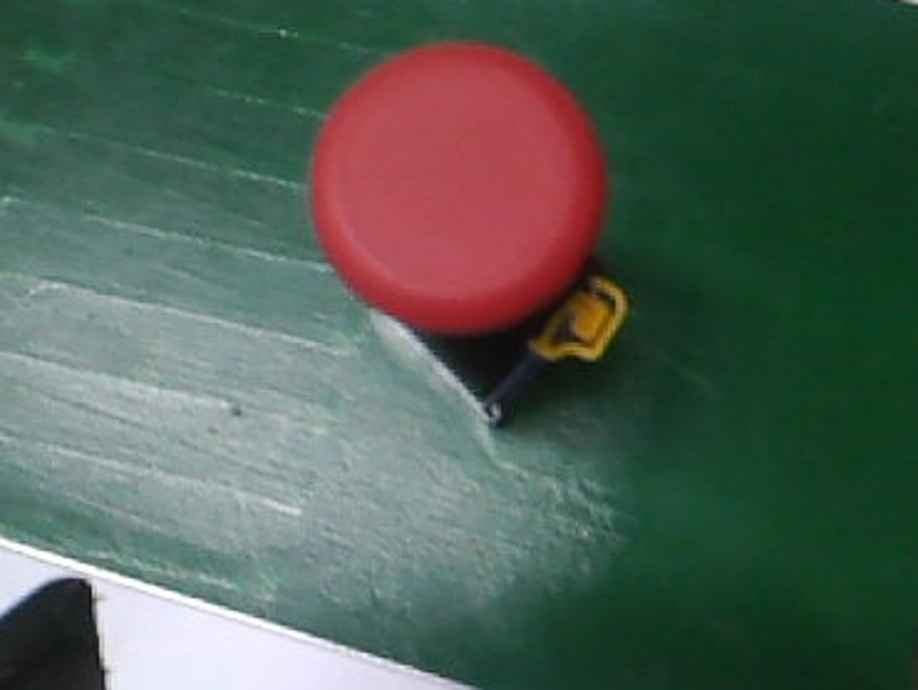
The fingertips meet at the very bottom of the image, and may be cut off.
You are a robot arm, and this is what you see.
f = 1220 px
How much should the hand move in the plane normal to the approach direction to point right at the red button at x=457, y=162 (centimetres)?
left: 1.0, up: 3.6

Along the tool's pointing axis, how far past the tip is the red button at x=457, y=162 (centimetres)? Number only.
5.8

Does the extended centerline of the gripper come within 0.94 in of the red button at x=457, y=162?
Nope.

